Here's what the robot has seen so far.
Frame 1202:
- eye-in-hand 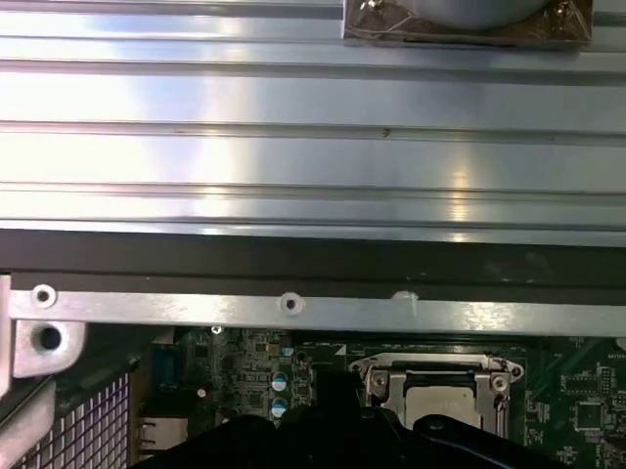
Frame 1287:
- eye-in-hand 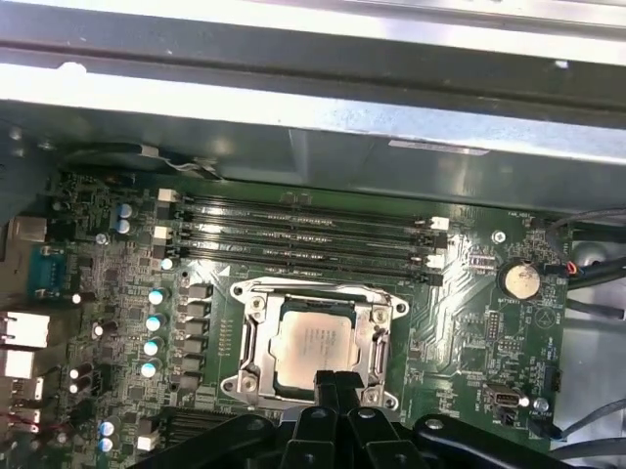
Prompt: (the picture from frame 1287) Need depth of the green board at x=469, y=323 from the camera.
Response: 225 mm

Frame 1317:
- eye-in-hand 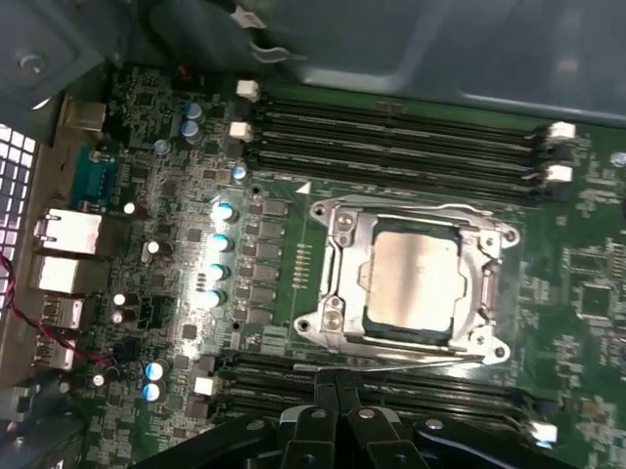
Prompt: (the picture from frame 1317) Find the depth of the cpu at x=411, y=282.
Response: 180 mm

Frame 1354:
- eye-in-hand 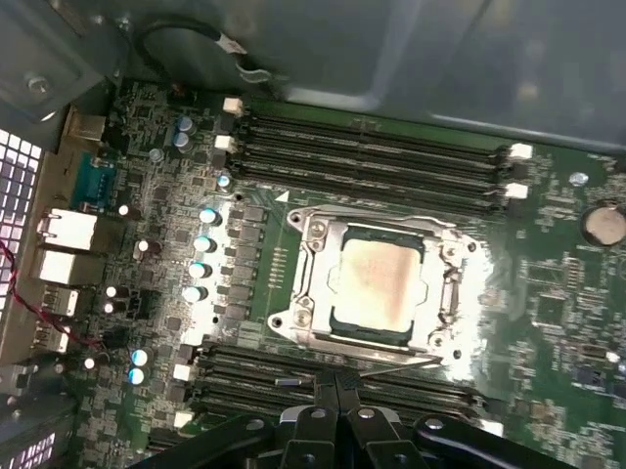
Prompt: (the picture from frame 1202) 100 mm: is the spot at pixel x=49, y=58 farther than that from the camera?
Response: Yes

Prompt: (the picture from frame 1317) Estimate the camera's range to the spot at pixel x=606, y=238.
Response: 191 mm

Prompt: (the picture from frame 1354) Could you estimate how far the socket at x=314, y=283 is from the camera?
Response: 200 mm

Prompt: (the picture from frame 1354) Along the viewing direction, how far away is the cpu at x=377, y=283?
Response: 197 mm

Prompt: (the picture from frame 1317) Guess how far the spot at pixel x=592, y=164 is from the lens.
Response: 195 mm

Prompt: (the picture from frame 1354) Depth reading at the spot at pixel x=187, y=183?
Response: 212 mm

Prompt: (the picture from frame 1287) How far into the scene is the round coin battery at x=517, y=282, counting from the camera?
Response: 219 mm

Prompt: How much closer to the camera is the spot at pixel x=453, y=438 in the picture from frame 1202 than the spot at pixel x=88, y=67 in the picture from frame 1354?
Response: 53 mm

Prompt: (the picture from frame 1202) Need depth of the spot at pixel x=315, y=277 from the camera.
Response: 78 mm

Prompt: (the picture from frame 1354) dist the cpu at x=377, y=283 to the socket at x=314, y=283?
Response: 32 mm

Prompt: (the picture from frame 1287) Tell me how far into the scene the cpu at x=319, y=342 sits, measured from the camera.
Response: 217 mm

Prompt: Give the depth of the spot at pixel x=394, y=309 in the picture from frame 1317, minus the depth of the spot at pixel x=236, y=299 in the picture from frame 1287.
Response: -46 mm

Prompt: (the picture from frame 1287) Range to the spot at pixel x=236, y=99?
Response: 75 mm

